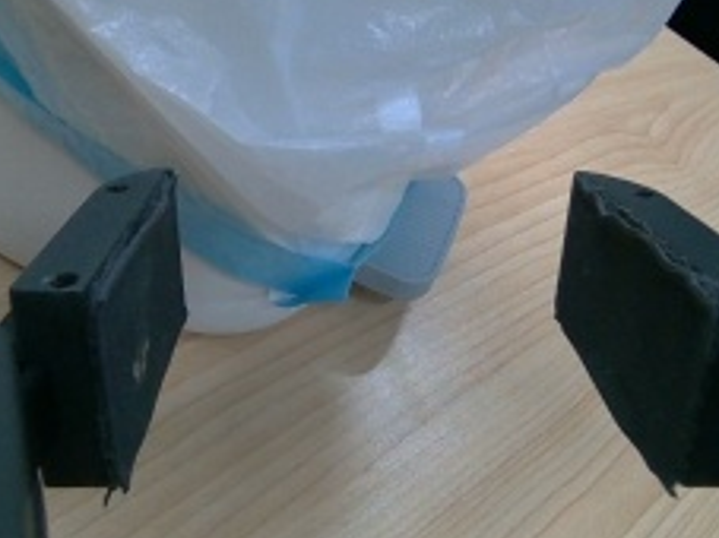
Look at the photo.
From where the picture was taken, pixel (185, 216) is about 17.2 cm away.
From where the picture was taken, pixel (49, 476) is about 8.1 cm away.
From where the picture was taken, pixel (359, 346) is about 24.0 cm away.
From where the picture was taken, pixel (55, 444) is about 7.9 cm away.
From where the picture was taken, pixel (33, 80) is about 14.3 cm away.
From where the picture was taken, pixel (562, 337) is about 27.9 cm away.
